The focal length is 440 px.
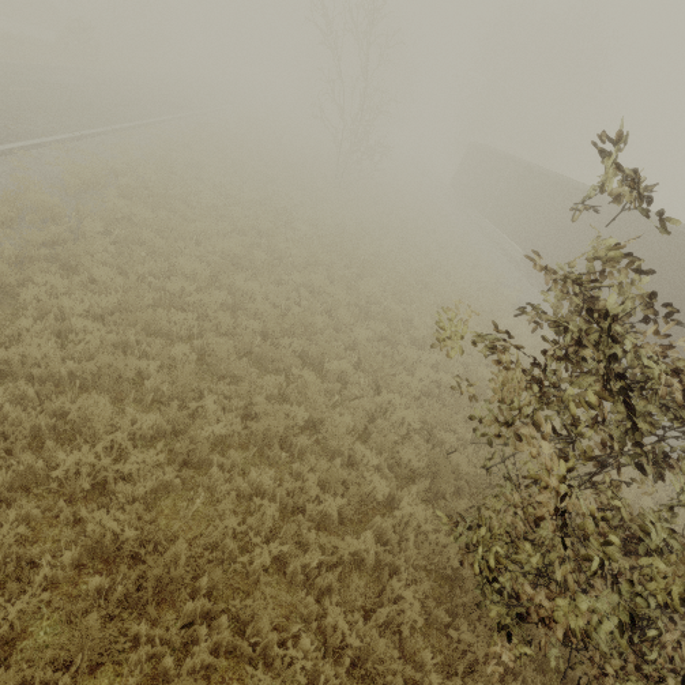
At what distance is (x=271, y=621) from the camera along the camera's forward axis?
5010mm

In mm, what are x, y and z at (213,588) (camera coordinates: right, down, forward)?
(-1475, 2804, 5237)

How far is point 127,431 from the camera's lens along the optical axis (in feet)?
21.0

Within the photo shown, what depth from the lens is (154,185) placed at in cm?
1400

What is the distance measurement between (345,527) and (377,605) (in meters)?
1.14

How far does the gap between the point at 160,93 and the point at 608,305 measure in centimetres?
3395

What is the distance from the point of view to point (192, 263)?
11052 mm

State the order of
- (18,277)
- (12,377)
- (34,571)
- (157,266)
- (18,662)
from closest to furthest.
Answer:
(18,662), (34,571), (12,377), (18,277), (157,266)

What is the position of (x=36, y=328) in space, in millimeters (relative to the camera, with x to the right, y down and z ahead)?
(-4902, -242, 7122)

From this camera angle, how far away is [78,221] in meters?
10.9

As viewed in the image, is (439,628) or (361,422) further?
(361,422)

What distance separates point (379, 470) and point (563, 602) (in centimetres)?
427

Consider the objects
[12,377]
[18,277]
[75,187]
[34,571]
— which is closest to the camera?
[34,571]

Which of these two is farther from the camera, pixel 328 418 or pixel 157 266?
pixel 157 266

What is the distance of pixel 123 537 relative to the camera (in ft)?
16.0

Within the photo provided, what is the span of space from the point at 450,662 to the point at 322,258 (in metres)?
11.0

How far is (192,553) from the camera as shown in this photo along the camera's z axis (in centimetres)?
500

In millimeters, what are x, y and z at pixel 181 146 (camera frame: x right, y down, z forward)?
(-7554, -9283, 20173)

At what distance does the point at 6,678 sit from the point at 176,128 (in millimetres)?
24088
